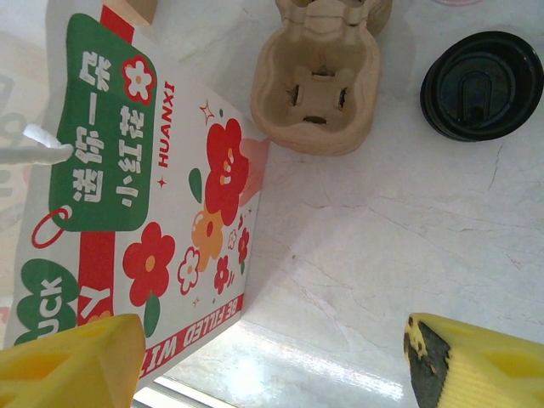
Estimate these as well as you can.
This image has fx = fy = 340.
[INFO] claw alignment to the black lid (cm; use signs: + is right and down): 19.1, -3.5
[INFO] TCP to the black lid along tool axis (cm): 24.9
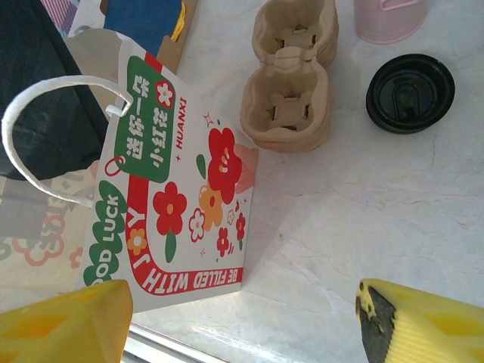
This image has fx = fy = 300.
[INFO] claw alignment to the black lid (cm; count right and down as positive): 20.7, -1.2
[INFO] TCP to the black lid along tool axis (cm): 30.4
